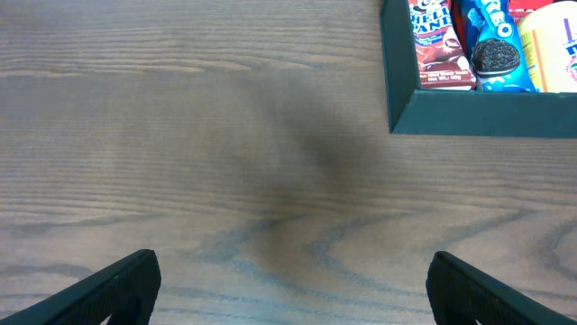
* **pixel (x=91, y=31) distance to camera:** 400 millimeters.
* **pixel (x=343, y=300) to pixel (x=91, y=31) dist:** 465 millimeters.
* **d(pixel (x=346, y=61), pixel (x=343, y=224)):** 198 millimeters.
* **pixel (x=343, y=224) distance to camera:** 283 millimeters.
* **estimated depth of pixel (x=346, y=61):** 358 millimeters.
